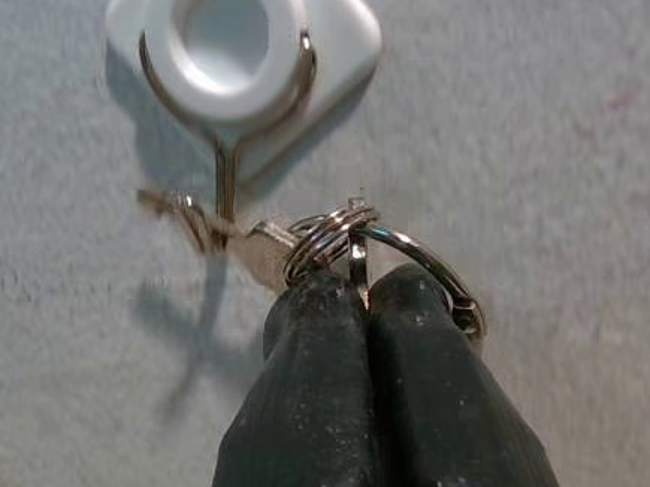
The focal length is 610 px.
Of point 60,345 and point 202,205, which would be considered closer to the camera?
point 202,205

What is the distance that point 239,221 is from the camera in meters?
0.124

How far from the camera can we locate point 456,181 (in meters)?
0.107

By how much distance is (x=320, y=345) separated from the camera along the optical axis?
0.252 ft

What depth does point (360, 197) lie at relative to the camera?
11.4 centimetres

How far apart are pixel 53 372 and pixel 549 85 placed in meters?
0.132

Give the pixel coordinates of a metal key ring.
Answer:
[350,239]

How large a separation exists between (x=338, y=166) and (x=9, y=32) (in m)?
0.075

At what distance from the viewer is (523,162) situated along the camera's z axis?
102 millimetres

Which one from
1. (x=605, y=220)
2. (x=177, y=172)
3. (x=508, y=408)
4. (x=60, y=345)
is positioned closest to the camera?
(x=508, y=408)

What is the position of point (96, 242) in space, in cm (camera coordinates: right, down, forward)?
(-5.2, 0.0, 13.6)

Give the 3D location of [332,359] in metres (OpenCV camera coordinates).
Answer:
(0.001, 0.014, 0.072)

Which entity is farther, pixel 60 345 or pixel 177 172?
pixel 60 345

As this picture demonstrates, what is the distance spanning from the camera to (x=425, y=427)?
62 mm

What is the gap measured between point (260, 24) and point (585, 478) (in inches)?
4.09

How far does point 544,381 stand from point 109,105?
10.1 cm

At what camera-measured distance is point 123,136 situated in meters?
0.124

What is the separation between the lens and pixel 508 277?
10.9 centimetres
